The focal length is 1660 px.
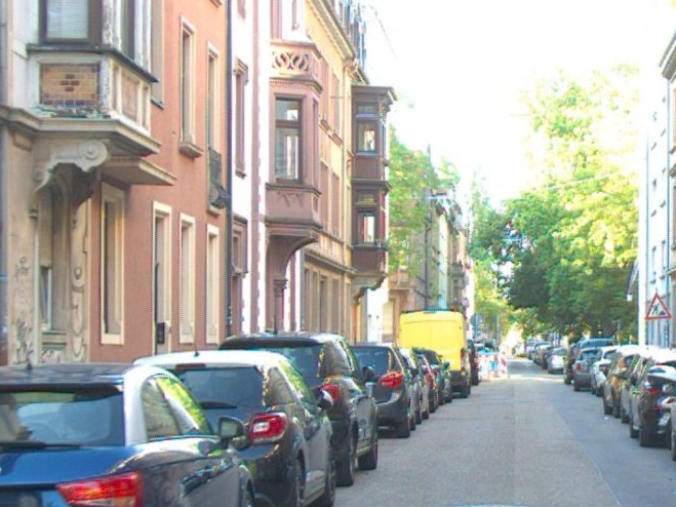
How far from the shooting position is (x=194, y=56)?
105ft

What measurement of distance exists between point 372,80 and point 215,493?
62.8 metres

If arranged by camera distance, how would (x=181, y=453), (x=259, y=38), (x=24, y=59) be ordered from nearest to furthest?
(x=181, y=453)
(x=24, y=59)
(x=259, y=38)

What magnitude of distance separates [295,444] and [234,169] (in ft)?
77.2

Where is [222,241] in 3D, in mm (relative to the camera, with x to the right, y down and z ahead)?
(-2354, -221, 34948)

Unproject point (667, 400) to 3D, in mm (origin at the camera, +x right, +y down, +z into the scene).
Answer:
(4768, 2037, 23682)

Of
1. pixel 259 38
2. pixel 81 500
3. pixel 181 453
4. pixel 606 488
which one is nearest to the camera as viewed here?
pixel 81 500

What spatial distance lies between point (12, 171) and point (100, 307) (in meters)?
4.71

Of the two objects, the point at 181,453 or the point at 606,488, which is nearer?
the point at 181,453

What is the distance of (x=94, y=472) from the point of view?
322 inches

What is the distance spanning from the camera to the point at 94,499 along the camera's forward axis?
8.16m

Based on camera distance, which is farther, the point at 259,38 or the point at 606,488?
the point at 259,38

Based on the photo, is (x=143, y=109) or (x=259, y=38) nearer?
(x=143, y=109)

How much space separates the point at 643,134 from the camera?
76.1 meters

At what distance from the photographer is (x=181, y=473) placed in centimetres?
891

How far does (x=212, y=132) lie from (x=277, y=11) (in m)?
8.48

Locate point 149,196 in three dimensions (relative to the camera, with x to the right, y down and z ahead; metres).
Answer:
(-3.07, -0.89, 28.05)

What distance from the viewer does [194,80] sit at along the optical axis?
32123 mm

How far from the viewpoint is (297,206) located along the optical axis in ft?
135

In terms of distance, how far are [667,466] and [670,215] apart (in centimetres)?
4276

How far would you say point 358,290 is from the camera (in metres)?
62.6

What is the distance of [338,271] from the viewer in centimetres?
5748

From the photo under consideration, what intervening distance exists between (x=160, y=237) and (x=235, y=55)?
26.6 feet
